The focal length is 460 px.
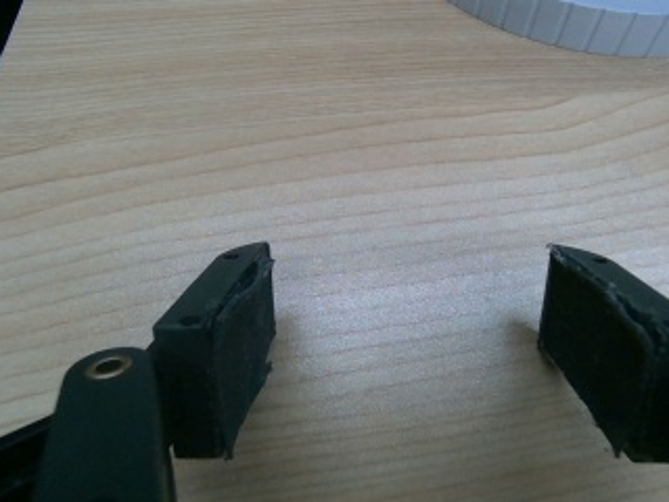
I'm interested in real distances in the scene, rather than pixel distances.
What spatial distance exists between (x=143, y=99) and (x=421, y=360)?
11.9cm

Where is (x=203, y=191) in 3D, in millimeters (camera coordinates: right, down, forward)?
(-36, -17, 129)

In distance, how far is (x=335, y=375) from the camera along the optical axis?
0.101 metres

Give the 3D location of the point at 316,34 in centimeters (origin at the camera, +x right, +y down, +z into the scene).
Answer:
(-0.6, -7.7, 16.2)

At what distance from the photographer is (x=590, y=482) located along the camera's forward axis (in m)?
0.086

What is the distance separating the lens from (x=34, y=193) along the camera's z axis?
131mm

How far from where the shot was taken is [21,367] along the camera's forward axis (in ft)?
0.348

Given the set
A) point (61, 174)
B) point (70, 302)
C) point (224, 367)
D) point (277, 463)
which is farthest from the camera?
point (61, 174)

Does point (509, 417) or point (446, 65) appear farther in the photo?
point (446, 65)

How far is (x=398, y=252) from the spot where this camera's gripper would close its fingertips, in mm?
8

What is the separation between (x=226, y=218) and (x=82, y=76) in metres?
0.081

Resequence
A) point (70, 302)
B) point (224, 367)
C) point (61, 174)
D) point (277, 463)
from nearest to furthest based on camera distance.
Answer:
point (224, 367)
point (277, 463)
point (70, 302)
point (61, 174)

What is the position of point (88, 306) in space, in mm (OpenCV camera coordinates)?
(-59, 13, 113)

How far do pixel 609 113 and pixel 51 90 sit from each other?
0.179 m

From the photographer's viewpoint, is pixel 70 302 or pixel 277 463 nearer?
pixel 277 463

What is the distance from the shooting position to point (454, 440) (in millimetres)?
92

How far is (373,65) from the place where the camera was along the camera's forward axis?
15.2cm

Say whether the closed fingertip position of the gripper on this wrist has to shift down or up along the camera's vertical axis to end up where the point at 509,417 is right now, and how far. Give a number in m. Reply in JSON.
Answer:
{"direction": "down", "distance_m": 0.028}

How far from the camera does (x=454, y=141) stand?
5.25 inches

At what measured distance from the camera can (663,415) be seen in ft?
0.201

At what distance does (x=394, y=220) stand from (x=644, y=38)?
11.0 cm

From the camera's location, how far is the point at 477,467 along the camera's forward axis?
0.292ft

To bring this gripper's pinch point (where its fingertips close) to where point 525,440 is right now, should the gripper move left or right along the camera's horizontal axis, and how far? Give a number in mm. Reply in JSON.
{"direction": "right", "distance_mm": 22}

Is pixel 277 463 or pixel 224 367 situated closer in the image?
pixel 224 367

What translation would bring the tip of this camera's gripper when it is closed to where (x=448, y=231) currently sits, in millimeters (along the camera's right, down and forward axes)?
(12, -13, 5)

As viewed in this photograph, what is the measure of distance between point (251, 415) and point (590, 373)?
0.067m

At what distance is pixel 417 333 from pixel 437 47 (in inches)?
4.15
